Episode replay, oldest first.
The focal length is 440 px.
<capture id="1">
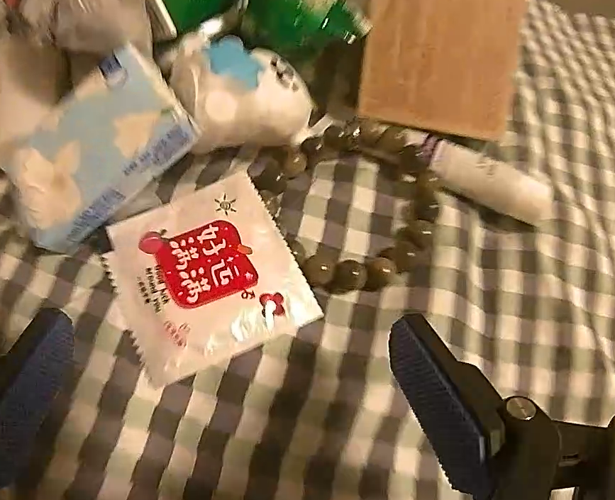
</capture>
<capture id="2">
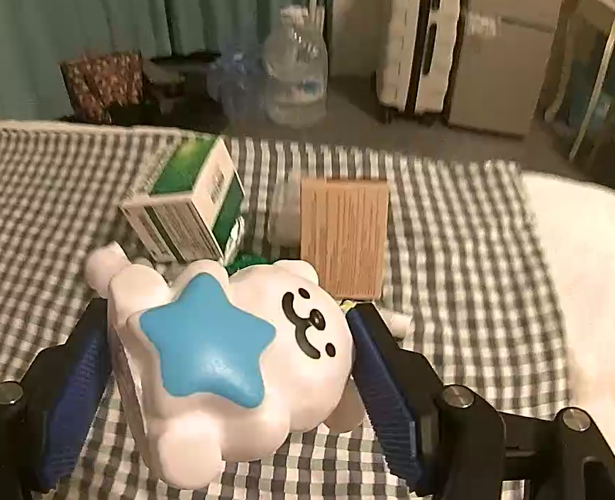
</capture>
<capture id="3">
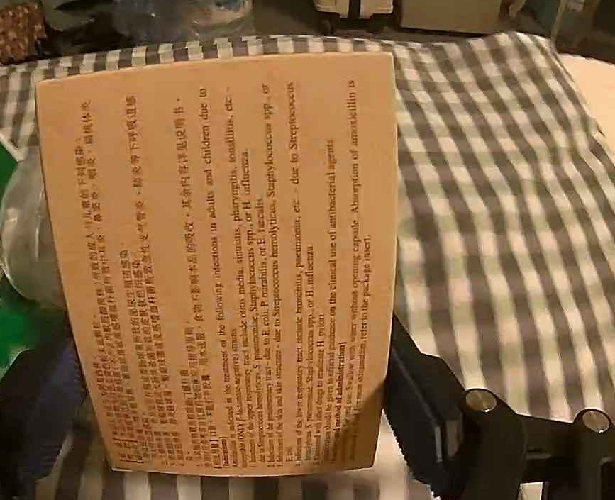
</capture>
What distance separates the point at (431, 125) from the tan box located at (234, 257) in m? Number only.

0.175

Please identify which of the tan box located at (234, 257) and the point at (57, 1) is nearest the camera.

tan box located at (234, 257)

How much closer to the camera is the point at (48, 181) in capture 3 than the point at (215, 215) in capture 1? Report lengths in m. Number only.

0.080

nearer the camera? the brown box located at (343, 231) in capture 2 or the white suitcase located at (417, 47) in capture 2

brown box

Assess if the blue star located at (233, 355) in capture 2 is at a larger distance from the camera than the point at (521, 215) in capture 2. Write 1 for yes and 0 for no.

0

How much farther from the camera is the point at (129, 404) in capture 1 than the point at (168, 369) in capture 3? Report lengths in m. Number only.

0.037

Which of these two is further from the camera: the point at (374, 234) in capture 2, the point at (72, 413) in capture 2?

point at (374, 234) in capture 2

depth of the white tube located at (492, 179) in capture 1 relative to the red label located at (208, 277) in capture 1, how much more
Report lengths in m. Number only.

0.028

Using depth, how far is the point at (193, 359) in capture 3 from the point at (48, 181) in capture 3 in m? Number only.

0.049

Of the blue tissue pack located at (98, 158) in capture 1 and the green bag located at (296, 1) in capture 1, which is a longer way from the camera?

green bag

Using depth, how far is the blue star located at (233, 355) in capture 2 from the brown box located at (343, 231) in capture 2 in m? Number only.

0.284

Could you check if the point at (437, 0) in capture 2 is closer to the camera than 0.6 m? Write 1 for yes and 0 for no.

0

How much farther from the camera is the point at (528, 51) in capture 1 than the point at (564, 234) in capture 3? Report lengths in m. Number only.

0.048

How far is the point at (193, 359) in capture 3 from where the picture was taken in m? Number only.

0.091

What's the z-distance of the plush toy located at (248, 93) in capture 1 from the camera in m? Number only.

0.151

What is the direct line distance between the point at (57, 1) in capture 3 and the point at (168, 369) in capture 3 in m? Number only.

2.040

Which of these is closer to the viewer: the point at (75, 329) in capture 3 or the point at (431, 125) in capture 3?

point at (75, 329) in capture 3

